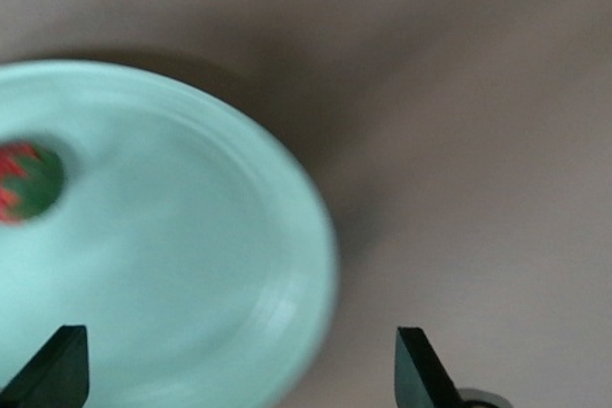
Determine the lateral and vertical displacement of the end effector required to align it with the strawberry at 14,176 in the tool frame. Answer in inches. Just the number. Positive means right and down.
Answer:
-3.3, -1.9
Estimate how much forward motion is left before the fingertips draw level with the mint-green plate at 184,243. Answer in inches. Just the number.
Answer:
2.6
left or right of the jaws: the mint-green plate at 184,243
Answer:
left
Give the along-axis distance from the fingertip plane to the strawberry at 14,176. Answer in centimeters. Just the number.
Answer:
2.6
